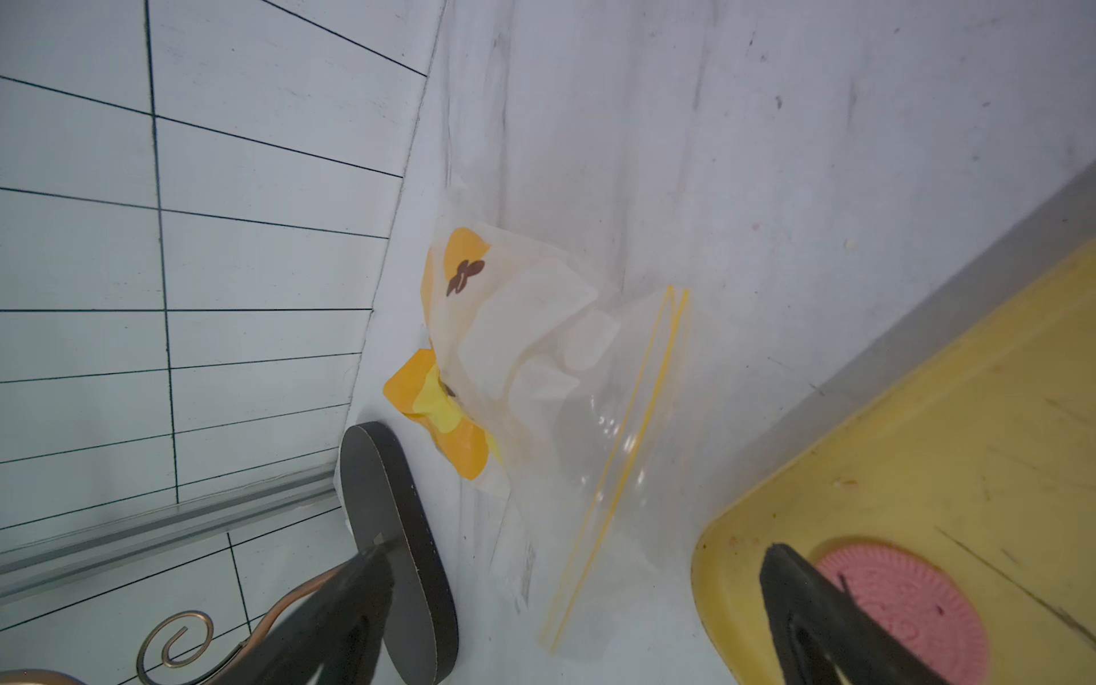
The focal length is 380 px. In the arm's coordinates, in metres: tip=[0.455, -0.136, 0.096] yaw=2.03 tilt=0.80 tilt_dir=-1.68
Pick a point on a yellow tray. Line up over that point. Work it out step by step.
Yellow tray: pixel (957, 472)
Going straight down, the gripper lands at: (696, 466)
Offset right in the image ≈ 0.073 m
Offset up in the image ≈ 0.016 m
Image right, in the arm's axes = (cos(yaw), sin(yaw)) = (cos(2.03), sin(2.03)) = (-0.443, 0.896)
Image up, in the arm's axes = (-sin(yaw), cos(yaw)) = (-0.896, -0.443)
Move = offset right × image right + offset up × image up = 0.073 × (-0.443, 0.896) + 0.016 × (-0.896, -0.443) = (-0.047, 0.058) m
New position = tip + move = (0.455, -0.136) + (-0.047, 0.058) = (0.408, -0.078) m
Length of the move = √((-0.047)² + 0.058²) = 0.075 m
Lined up already (within 0.02 m)? 0.075 ≥ 0.02, so no
